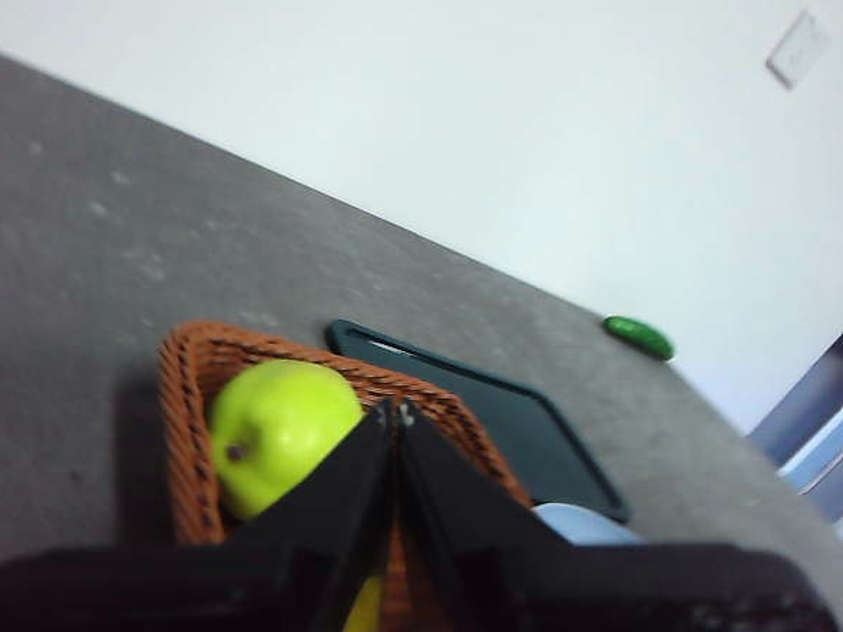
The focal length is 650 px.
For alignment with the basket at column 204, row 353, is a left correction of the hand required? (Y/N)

Y

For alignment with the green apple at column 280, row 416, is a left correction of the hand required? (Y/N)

Y

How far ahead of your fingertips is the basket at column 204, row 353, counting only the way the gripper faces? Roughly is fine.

Still 16 centimetres.

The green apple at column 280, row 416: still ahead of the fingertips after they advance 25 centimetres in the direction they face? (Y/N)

N

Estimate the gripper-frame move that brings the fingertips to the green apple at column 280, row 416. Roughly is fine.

Go 5 centimetres to the left, 7 centimetres down and 11 centimetres forward.

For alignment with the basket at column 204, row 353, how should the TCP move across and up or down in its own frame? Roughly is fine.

The sideways and vertical offset from the gripper's axis to the basket at column 204, row 353 is 9 centimetres to the left and 6 centimetres down.

